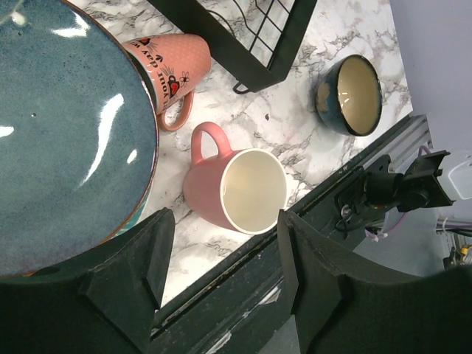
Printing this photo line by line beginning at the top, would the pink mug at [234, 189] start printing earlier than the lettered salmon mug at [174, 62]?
No
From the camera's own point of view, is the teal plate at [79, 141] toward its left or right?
Left
